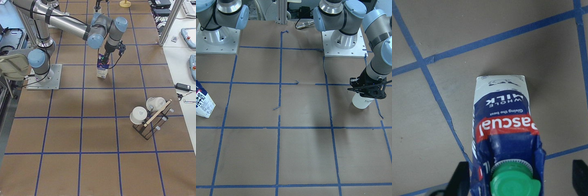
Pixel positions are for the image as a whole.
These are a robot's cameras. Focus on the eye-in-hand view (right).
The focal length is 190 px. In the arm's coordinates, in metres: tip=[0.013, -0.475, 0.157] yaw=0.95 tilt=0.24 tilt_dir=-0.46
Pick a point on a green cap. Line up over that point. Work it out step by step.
Green cap: pixel (511, 180)
Going straight down, the gripper lands at: (519, 166)
Error right in the picture ≈ -0.008 m
Error up in the picture ≈ 0.014 m, ignoring height (the point only appears below the landing spot because of the viewpoint)
Picture right, in the arm's axes = (cos(yaw), sin(yaw)) = (cos(0.95), sin(0.95)) = (0.582, 0.813)
Picture up, in the arm's axes = (-sin(yaw), cos(yaw)) = (-0.813, 0.582)
Move = error right × picture right + error up × picture up = -0.008 × (0.582, 0.813) + 0.014 × (-0.813, 0.582) = (-0.016, 0.002) m
Target = tip + move = (0.013, -0.475) + (-0.016, 0.002) = (-0.003, -0.473) m
Length of the move = √((-0.016)² + 0.002²) = 0.016 m
Lined up before moving (within 0.02 m)? 0.016 < 0.02, so yes
